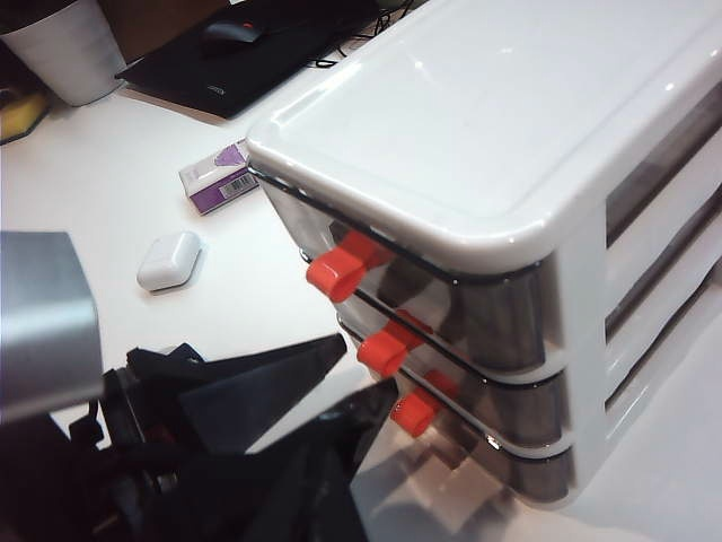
Question: How far sideways must you move the gripper to be aligned with the drawer at [525, 414]? Roughly is fine.
Answer: Approximately 60 millimeters to the right.

Question: How far sideways must you move the gripper to be aligned with the purple-and-white box at [217, 180]? Roughly is fine.
Answer: Approximately 136 millimeters to the left.

Question: Distance from the jaw tips to the drawer at [525, 414] along the approach axis? Roughly is fine.
Answer: About 58 millimeters along the axis.

